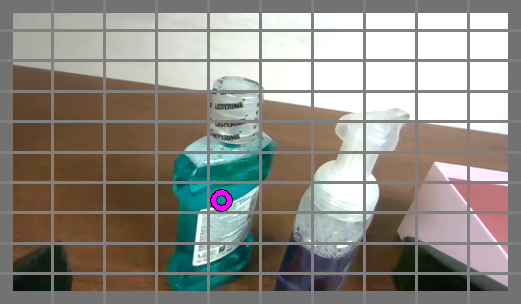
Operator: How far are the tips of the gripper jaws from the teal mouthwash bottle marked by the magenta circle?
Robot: About 4.8 in from the teal mouthwash bottle marked by the magenta circle.
